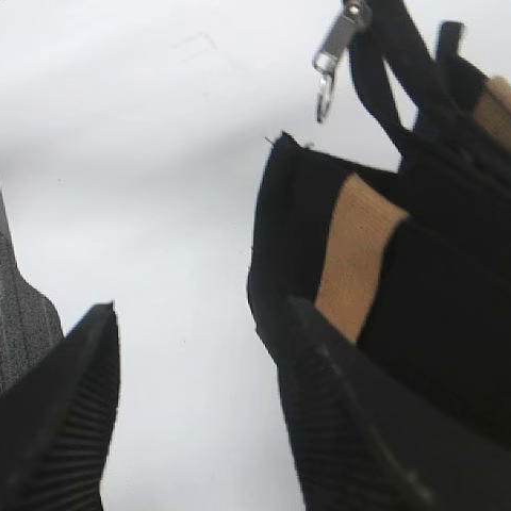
The bag seen at [458, 341] is positioned to the gripper's right.
Looking down the gripper's axis, the fingertips are behind the bag seen at [458, 341] by 2.7 inches.
